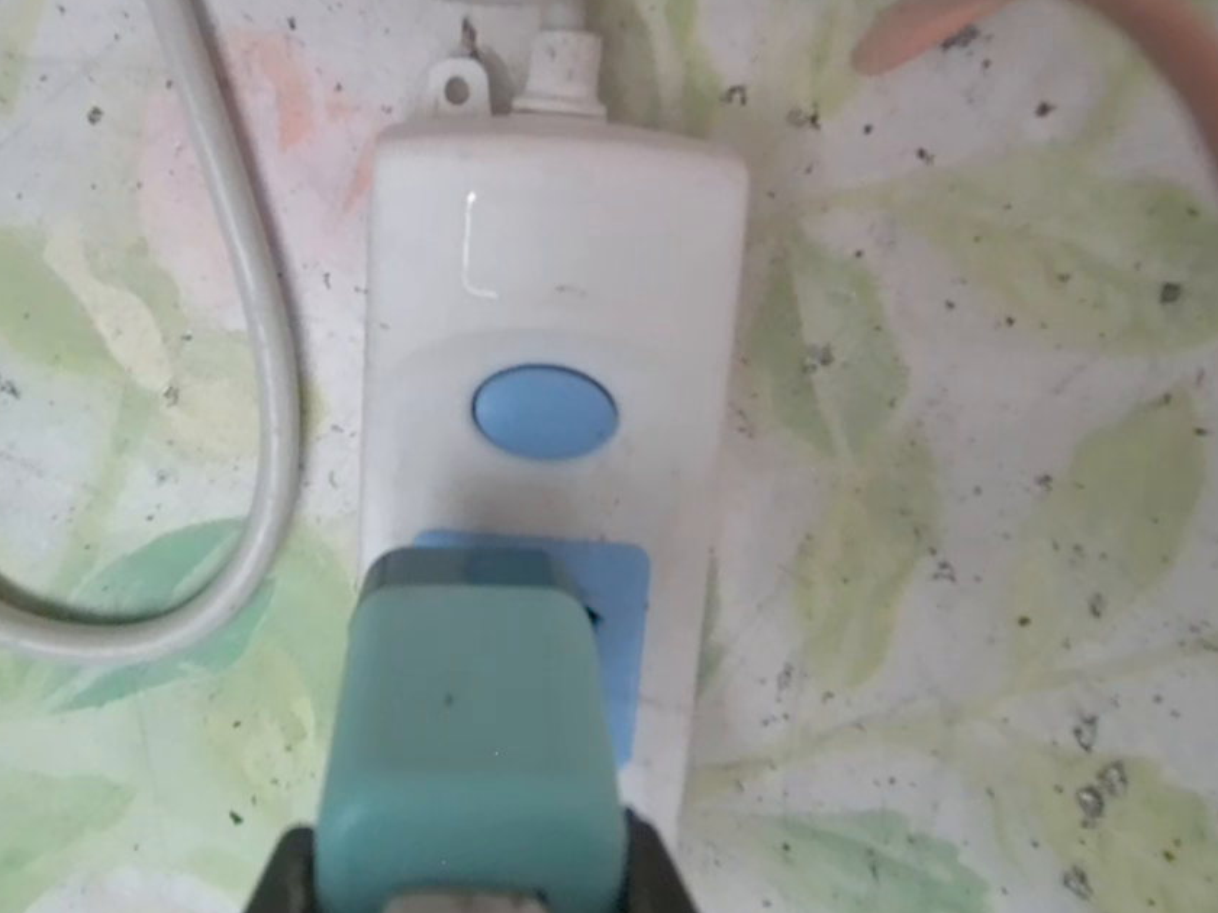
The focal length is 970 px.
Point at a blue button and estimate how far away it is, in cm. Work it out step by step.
Pixel: (548, 412)
Edges: (473, 413), (616, 413)
Size in pixels = 616 − 473 = 143 px
Actual size ≈ 2.0 cm
Distance = focal length × actual size / size in pixels = 970 × 2.0 / 143 = 13.6 cm
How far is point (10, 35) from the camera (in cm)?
15.7
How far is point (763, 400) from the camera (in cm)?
16.2
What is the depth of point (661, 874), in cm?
8.0
